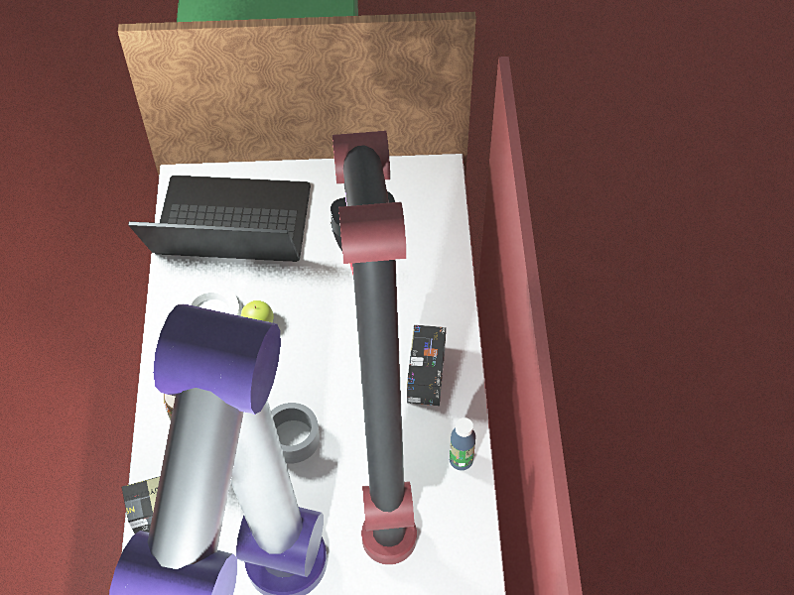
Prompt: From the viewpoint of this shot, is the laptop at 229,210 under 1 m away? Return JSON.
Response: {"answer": false}

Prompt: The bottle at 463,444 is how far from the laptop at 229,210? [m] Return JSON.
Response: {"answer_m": 0.75}

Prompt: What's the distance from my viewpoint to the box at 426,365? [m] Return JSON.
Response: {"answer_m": 2.07}

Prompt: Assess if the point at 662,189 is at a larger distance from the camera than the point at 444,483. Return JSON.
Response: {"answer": true}

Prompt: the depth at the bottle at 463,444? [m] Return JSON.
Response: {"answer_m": 1.95}

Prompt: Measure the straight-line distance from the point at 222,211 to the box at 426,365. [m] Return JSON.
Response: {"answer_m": 0.59}

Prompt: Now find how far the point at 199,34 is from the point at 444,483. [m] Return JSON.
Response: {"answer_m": 0.96}

